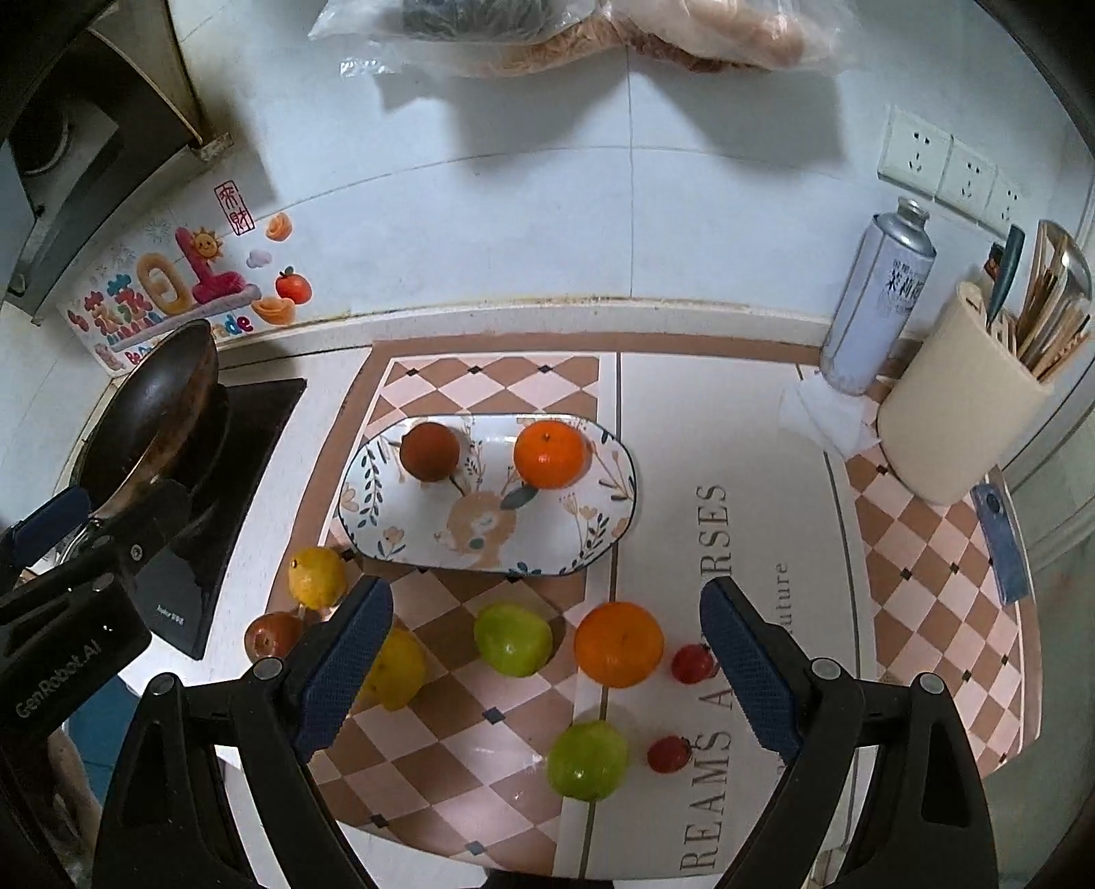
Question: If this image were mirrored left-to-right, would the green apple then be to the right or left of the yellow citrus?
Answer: Left

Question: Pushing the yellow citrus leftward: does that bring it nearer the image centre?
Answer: No

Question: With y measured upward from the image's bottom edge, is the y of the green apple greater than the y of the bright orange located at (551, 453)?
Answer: No

